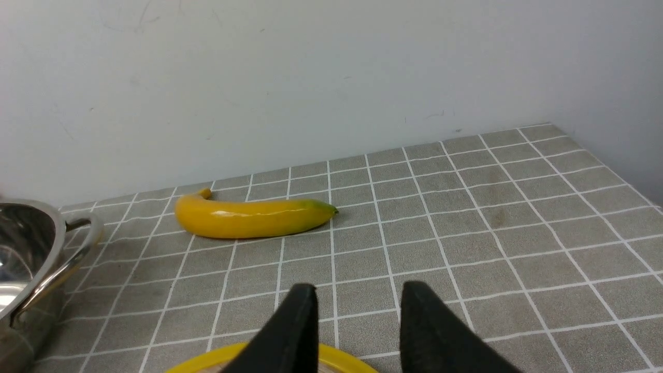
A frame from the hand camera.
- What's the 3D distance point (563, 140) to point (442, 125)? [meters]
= 0.14
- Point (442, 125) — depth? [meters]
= 0.59
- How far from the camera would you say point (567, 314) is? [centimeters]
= 33
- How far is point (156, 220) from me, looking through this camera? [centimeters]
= 54
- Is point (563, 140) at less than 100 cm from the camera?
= Yes
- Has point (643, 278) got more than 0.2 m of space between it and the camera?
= Yes
